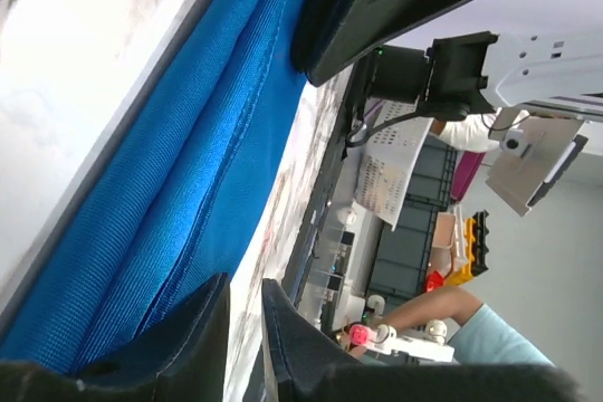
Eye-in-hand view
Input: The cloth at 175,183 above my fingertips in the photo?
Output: yes
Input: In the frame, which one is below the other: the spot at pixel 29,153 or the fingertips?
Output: the fingertips
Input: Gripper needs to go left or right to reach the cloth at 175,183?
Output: left
